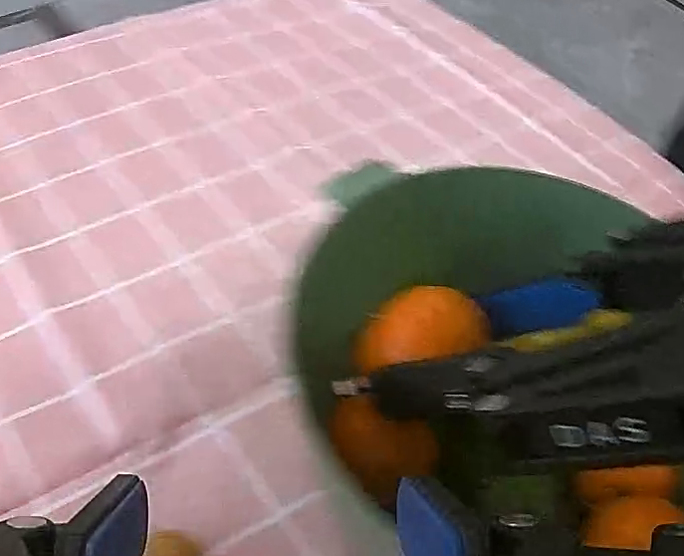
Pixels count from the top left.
* **camera range to pixel (x=207, y=485):** 281mm
* **excess range of pixel (x=147, y=470) relative to pixel (x=652, y=360):** 123mm
* **distance from camera to pixel (x=0, y=543):** 91mm
